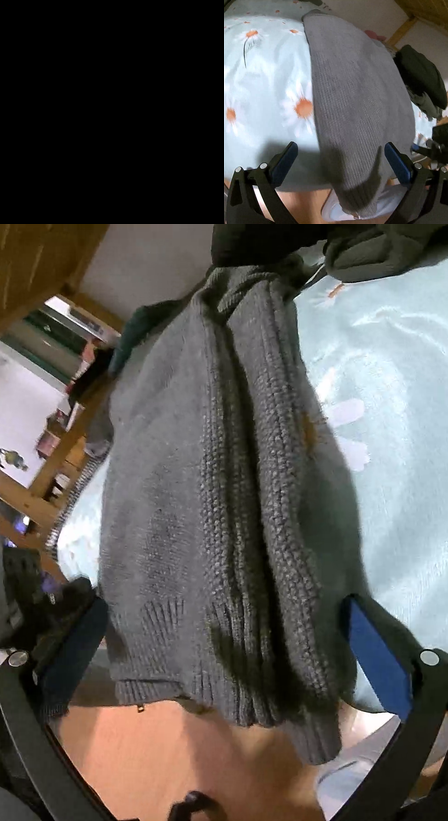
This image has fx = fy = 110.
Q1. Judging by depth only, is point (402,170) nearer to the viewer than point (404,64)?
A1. yes

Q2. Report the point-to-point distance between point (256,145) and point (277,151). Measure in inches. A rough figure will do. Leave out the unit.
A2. 1

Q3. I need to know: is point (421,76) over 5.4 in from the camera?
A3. yes

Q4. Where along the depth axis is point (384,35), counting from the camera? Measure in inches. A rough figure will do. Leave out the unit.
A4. 46

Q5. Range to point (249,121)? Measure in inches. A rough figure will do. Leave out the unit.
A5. 4

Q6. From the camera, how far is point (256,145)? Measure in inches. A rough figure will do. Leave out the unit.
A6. 3

